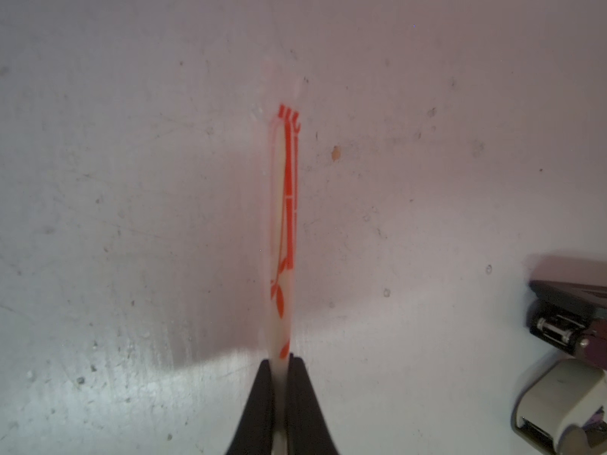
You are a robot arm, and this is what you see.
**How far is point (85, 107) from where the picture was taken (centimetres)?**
~8.9 centimetres

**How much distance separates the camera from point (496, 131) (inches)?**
~6.4 inches

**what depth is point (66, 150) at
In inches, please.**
~3.5 inches

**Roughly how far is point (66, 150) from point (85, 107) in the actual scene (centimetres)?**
~1.6 centimetres

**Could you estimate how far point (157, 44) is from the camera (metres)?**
~0.096 metres

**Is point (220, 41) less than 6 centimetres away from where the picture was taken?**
No

